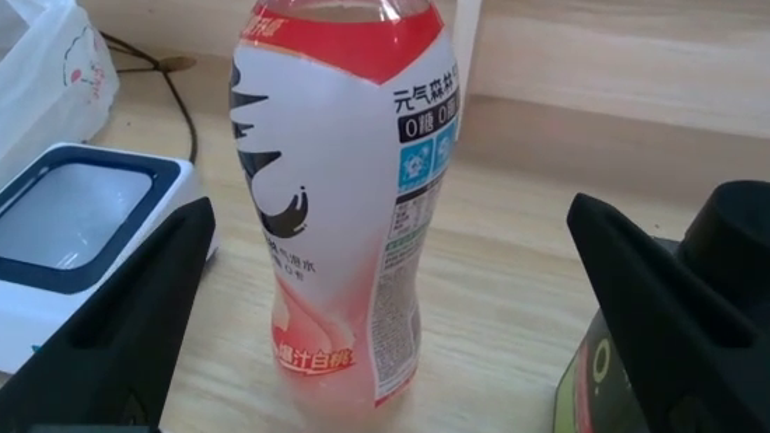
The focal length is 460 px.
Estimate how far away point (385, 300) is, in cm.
15.7
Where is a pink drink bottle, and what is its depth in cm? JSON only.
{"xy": [333, 188], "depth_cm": 11.5}
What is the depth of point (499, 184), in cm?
36.0
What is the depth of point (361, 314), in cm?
15.8
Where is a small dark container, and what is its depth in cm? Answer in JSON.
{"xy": [755, 244], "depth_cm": 11.0}
